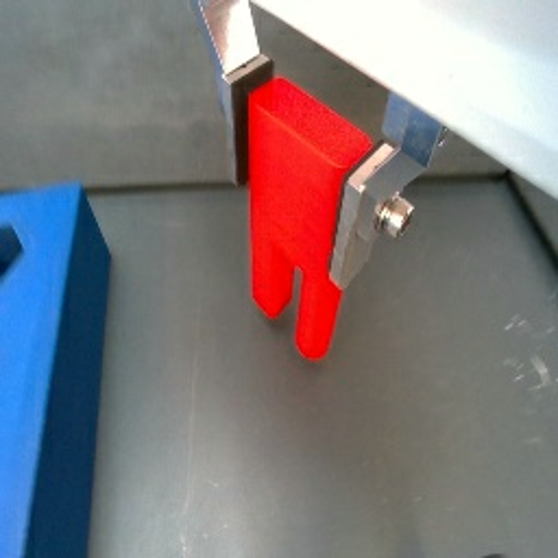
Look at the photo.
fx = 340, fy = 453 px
[INFO] depth at the surface at (195,173): 275 mm.
[INFO] Euclidean the surface at (171,467)–the surface at (162,397): 31 mm.
[INFO] the surface at (53,162) distance to camera: 271 mm.
[INFO] the surface at (68,535) depth (from camera): 145 mm.
